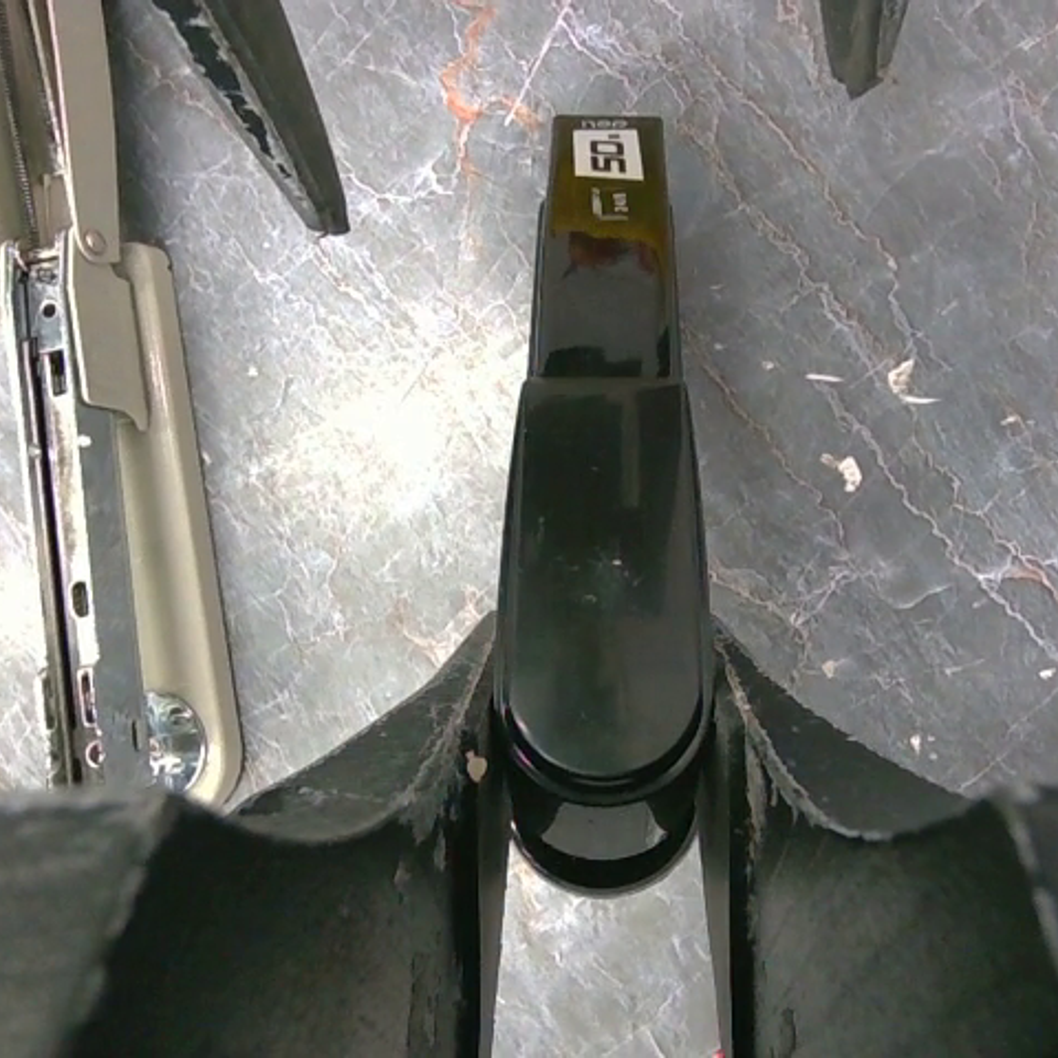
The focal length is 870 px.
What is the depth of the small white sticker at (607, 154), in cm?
17.7
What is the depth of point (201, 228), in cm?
23.1
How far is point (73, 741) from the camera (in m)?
0.197
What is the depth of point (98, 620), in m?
0.202
